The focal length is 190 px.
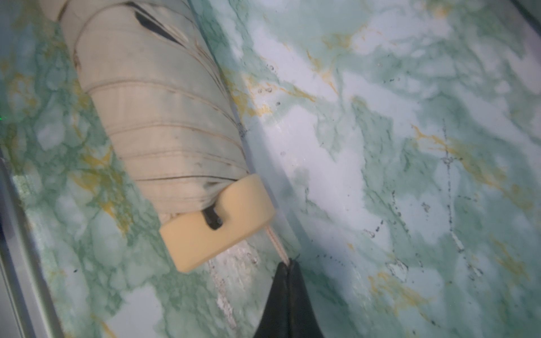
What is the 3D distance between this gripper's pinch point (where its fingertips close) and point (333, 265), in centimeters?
3.4

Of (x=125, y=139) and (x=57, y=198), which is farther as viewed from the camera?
(x=57, y=198)

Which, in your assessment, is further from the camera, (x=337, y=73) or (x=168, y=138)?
(x=337, y=73)

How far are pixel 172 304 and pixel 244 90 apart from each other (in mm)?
131

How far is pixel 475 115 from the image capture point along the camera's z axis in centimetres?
11.3

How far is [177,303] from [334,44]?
18.0 cm

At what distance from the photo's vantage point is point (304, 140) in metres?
0.118

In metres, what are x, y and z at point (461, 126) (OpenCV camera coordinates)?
(0.108, -0.021, 0.113)

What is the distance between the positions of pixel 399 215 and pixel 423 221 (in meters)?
0.013

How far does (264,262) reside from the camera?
4.43 inches

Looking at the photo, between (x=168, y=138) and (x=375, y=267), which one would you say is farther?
(x=375, y=267)

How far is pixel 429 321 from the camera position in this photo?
0.104m

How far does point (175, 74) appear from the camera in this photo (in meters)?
0.089

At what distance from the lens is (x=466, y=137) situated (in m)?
0.112

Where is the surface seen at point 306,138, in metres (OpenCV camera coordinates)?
(0.016, -0.016, 0.118)

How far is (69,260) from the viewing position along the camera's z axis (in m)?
0.122

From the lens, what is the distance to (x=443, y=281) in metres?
0.106

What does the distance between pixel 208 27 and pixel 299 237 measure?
14.2cm

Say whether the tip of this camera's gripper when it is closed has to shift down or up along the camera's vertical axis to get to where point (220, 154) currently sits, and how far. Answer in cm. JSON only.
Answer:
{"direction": "up", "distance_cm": 5.6}

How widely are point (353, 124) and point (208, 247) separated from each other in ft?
0.332

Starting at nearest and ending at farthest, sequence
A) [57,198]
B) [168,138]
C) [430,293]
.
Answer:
[168,138] → [430,293] → [57,198]

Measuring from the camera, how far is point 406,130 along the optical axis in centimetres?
11.4

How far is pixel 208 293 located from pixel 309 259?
63mm

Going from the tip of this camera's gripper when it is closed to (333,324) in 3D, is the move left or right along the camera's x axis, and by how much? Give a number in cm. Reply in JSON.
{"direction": "right", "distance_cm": 2.9}

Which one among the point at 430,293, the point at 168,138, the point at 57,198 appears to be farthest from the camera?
the point at 57,198

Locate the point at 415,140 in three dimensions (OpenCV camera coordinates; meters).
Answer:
(0.080, -0.014, 0.114)

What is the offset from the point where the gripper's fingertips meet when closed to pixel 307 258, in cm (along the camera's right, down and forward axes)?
(1.5, 0.0, 1.6)
